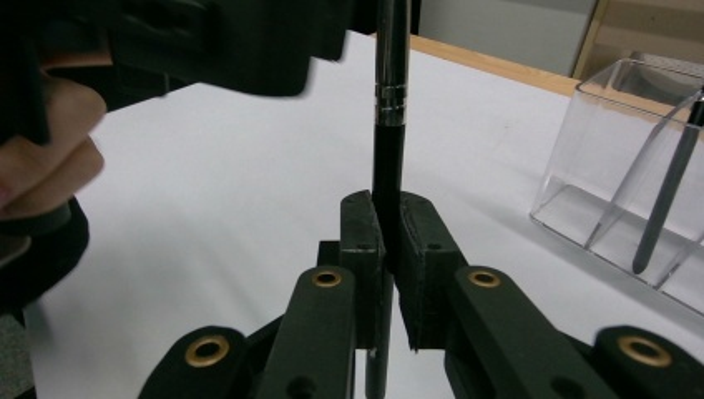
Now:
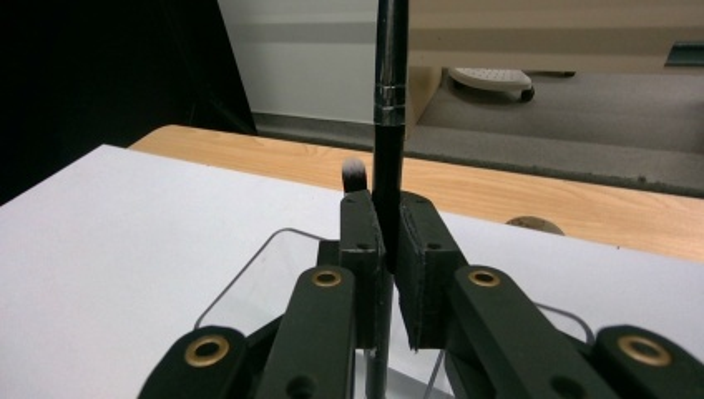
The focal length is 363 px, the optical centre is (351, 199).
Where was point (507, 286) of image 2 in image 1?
on the gripper
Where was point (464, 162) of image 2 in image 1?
hidden
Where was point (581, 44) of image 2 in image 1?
out of view
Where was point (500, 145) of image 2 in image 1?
hidden
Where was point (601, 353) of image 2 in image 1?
on the gripper
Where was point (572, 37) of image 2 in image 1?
out of view
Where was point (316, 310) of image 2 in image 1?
on the gripper
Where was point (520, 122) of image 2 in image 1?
out of view
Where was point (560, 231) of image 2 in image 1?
out of view
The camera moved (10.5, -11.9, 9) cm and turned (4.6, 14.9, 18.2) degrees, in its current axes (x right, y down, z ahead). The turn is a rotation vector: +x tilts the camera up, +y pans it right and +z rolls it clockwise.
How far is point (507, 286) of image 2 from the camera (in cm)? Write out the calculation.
Same point in image 1: it moves with the camera, so can't triangulate
Depth by eye: about 6.7 cm
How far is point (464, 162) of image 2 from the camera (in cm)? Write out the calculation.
Same point in image 1: hidden, so can't triangulate
Depth by eye: about 137.1 cm
